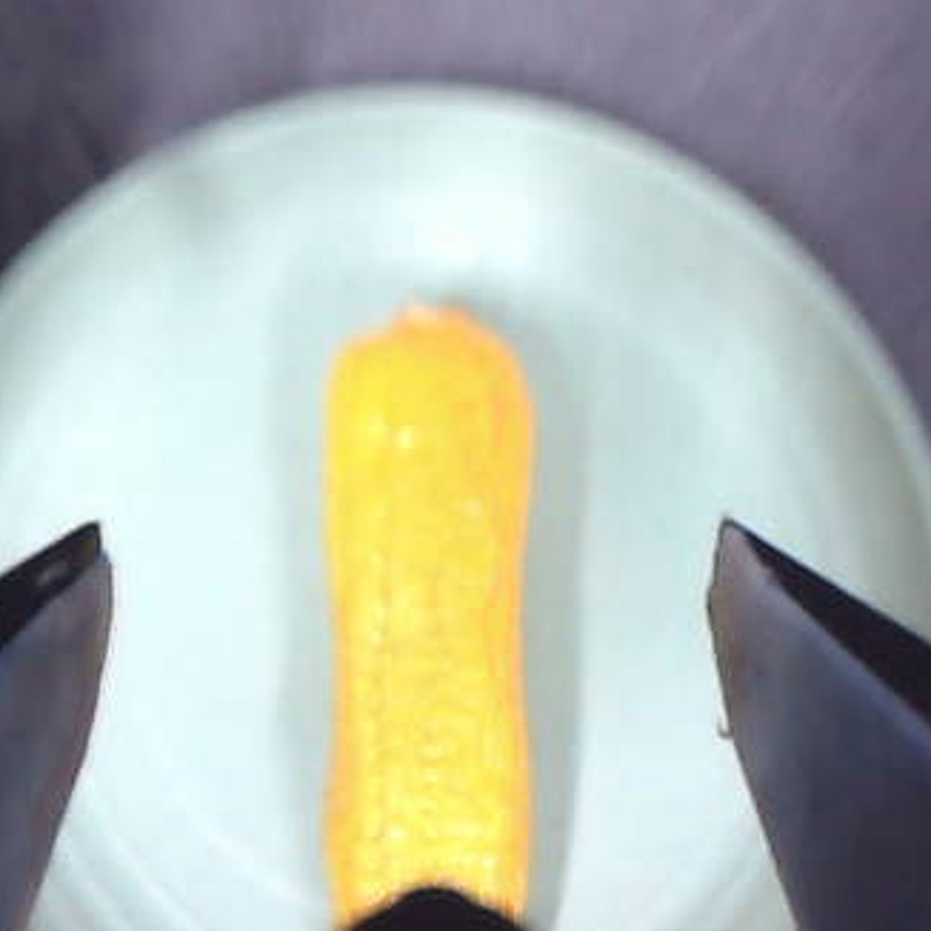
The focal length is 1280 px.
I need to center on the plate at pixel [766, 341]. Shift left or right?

right

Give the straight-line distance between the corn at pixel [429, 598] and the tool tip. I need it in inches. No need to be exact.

4in

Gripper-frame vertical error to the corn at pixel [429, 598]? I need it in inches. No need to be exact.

2in down

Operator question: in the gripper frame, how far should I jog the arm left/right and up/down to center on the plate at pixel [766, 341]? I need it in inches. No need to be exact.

3in right, 1in down

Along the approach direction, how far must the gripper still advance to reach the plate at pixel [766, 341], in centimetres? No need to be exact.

12cm

